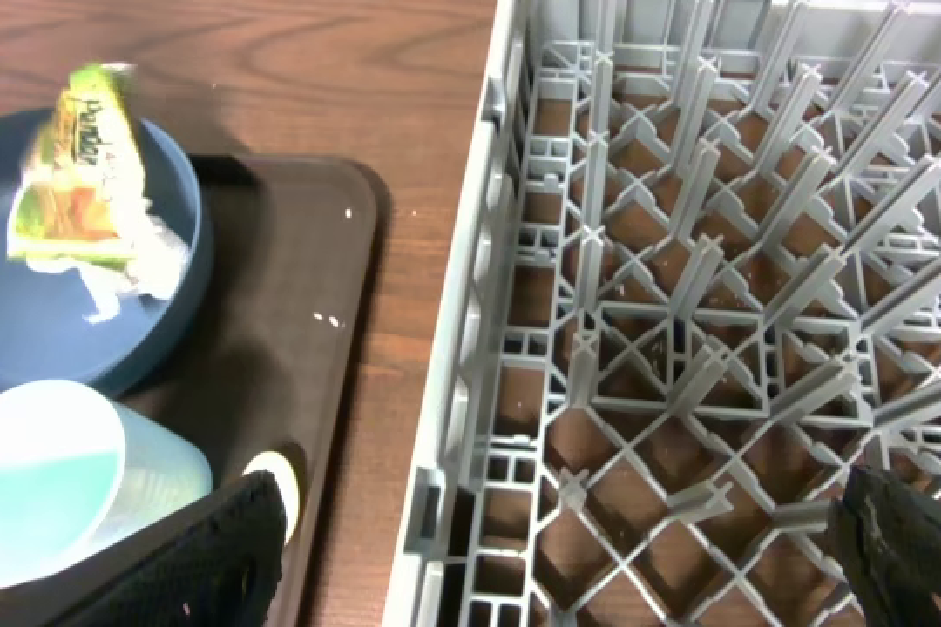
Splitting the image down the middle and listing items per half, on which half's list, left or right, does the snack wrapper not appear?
Right.
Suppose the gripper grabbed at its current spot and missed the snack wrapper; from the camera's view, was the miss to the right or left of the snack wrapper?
Right.
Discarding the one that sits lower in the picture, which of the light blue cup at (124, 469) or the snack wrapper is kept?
The snack wrapper.
